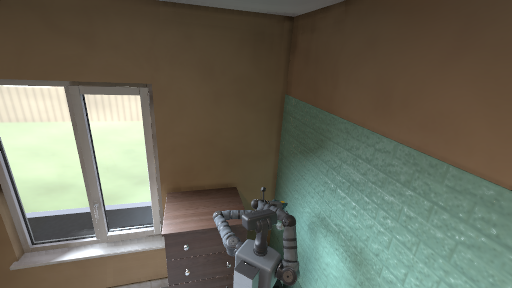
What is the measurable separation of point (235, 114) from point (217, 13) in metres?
0.76

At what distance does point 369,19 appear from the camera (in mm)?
1105

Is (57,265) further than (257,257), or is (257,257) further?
(57,265)

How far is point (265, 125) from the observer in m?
2.12

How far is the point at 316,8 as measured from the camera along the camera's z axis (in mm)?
1511

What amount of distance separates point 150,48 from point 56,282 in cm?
221.9

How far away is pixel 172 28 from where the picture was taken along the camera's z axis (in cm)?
167.1

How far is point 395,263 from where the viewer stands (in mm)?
1005

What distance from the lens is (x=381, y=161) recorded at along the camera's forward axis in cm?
105.9

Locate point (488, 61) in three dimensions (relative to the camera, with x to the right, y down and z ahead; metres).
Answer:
(0.663, -0.235, 0.676)

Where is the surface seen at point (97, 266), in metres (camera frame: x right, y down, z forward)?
(-1.451, 1.121, 2.171)

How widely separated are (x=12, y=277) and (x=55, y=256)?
0.37m

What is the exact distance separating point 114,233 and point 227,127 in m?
1.44

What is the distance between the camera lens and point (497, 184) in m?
0.67

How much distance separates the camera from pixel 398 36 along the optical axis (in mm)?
958

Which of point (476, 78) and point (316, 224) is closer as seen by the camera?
point (476, 78)

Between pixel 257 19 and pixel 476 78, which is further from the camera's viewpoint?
pixel 257 19

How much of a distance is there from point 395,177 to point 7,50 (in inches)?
90.57

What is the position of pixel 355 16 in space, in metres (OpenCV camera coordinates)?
(0.501, -0.643, 1.195)

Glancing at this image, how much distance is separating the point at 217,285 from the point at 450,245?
66.81 inches

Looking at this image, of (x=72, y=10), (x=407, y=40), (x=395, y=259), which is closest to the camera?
(x=407, y=40)

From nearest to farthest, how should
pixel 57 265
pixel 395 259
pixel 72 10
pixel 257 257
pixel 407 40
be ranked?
pixel 407 40 < pixel 395 259 < pixel 257 257 < pixel 72 10 < pixel 57 265

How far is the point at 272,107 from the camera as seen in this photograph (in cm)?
208.1
